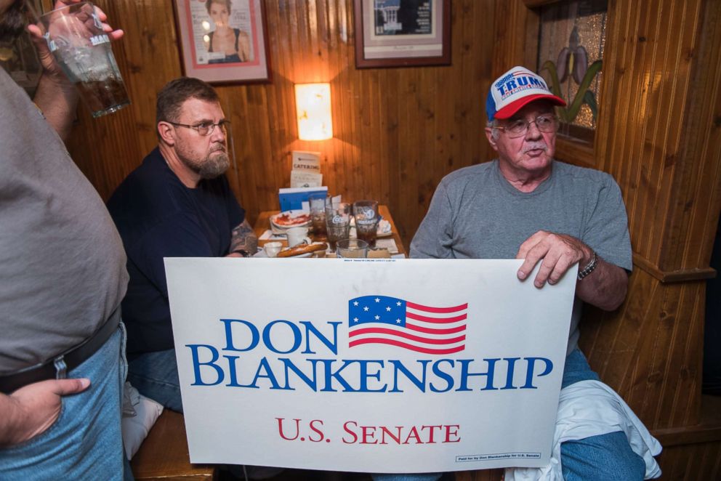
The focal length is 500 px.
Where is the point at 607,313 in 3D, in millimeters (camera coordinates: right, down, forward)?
(780, 230, 1582)

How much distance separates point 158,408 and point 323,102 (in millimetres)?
2002

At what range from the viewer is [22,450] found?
0.88m

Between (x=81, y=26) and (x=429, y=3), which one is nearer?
(x=81, y=26)

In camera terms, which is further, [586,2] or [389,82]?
[389,82]

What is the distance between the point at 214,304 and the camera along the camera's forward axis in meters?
1.02

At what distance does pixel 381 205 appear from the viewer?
10.9ft

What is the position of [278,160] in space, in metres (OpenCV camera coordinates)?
(-0.53, -0.52, 3.25)

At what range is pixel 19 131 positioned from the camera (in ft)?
2.78

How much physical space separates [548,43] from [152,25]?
220 cm

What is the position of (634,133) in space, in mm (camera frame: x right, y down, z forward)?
(788, -308, 1441)

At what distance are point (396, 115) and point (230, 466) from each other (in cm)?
232

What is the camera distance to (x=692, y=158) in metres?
1.28

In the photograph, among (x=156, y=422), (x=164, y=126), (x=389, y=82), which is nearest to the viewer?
(x=156, y=422)

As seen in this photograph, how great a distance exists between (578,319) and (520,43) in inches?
67.1

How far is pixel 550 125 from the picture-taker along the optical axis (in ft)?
5.11

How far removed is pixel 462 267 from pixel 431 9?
2.44 meters

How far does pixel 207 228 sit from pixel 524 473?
4.46ft

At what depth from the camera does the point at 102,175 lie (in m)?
2.46

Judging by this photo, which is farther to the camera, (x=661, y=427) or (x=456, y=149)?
(x=456, y=149)

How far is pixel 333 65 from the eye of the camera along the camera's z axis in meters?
3.07

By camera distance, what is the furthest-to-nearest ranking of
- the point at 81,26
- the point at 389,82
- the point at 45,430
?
1. the point at 389,82
2. the point at 81,26
3. the point at 45,430

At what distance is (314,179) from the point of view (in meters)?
3.20
